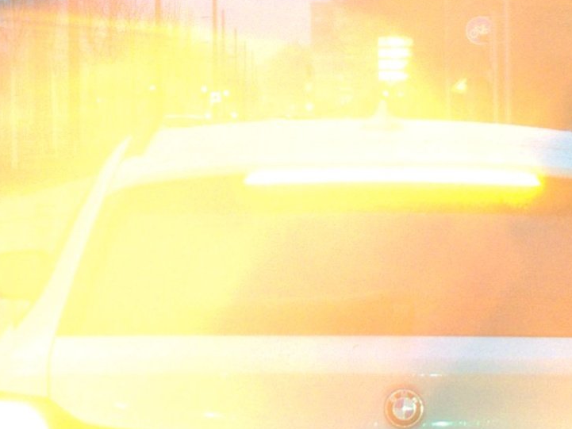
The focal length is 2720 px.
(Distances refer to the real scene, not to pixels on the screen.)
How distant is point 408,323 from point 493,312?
6.1 inches

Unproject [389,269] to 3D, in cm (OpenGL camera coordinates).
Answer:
(19, -10, -488)

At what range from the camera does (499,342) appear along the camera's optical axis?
16.1 feet

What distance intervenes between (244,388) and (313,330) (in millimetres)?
173

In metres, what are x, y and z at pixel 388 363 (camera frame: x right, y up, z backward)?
(0.18, -0.27, -4.91)

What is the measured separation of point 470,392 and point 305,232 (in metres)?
0.42

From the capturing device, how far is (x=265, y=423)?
4872 millimetres

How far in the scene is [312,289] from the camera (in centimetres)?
493

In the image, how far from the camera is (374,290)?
4925 mm

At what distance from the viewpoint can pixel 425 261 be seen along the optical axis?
4935mm

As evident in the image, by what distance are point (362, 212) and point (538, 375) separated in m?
0.43

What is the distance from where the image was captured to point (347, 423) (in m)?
4.87

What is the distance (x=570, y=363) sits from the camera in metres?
4.91

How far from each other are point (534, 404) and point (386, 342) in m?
0.29

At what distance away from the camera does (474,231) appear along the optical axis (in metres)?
4.91

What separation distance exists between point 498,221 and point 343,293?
309 mm

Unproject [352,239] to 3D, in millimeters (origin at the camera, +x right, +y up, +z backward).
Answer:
(120, -44, -4917)

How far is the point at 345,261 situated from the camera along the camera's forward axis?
491cm
